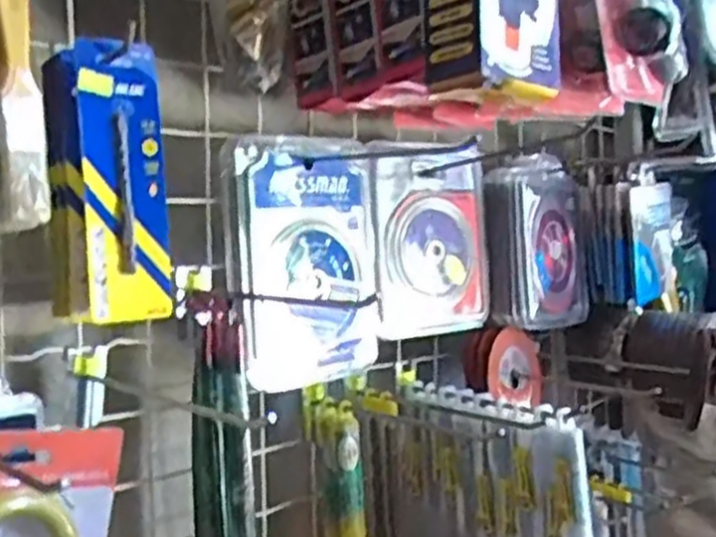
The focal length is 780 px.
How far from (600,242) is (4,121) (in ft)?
2.12

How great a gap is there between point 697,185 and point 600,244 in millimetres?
194

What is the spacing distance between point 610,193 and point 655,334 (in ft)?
0.52

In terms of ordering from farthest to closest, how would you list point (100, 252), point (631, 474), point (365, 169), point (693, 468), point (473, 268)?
point (693, 468), point (631, 474), point (473, 268), point (365, 169), point (100, 252)

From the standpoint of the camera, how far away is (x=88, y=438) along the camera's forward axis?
1.267 feet

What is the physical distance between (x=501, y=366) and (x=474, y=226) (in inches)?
5.61

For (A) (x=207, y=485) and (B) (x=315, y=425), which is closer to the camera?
(A) (x=207, y=485)

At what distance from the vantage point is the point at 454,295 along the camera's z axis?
721 mm

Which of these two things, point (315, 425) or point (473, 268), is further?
point (473, 268)

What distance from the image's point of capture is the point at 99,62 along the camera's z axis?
0.46 metres

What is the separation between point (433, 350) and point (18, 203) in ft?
1.47

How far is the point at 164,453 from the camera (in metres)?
0.61

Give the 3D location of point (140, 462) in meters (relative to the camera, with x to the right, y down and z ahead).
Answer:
(-0.159, 0.142, 0.566)

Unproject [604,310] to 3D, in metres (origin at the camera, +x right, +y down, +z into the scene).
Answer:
(0.275, 0.047, 0.874)

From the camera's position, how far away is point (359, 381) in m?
0.69

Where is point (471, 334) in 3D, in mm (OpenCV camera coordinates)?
(109, 63, 744)

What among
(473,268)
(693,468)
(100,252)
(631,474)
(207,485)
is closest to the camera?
(100,252)

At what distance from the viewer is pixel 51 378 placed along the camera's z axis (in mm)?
524

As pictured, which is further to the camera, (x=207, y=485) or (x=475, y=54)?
(x=207, y=485)

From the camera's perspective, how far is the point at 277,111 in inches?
26.49

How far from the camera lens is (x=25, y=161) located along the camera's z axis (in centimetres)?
40.2

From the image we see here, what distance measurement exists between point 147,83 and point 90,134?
0.05 meters

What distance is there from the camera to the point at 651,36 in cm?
58.7
